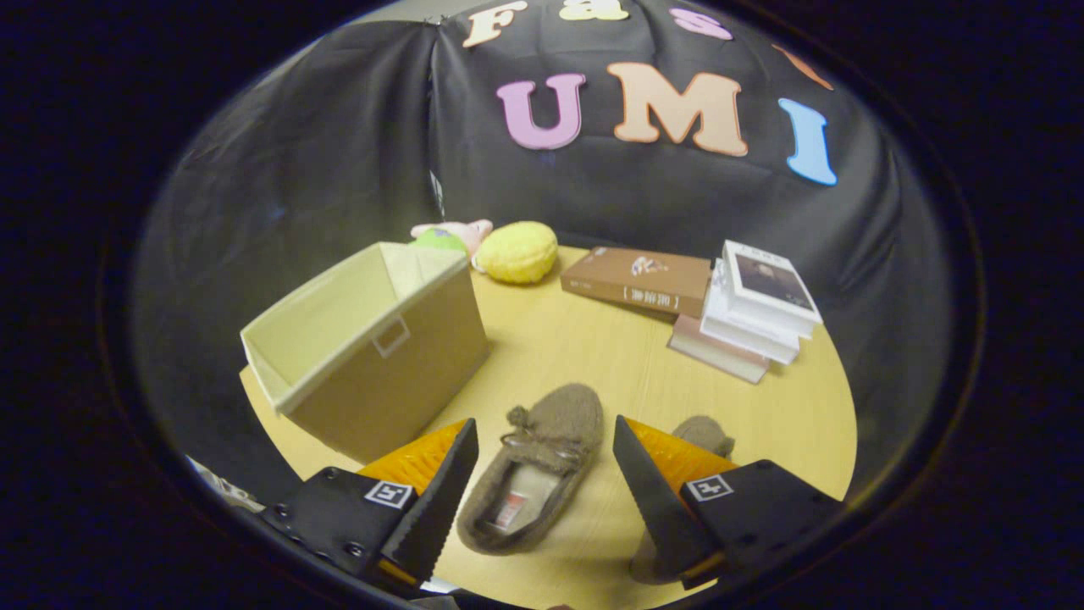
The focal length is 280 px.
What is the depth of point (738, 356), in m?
0.320
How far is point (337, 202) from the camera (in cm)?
57.5
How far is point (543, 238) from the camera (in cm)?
54.6
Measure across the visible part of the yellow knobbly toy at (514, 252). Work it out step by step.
Physical span: about 15.9 cm
Edges: (477, 252), (556, 252)
Span in pixels = 556 - 477 = 79 px
